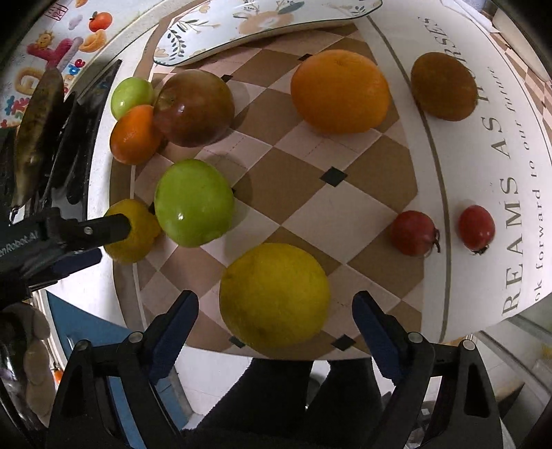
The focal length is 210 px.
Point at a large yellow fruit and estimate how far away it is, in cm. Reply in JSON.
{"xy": [274, 296], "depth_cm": 9.7}
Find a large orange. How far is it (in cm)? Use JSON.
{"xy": [340, 92], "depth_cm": 9.5}
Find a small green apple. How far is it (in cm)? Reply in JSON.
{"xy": [131, 96], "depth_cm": 15.7}
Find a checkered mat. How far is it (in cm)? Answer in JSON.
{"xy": [296, 193], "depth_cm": 14.8}
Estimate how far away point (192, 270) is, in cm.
17.2
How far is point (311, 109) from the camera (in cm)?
11.1
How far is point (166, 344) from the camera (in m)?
0.070
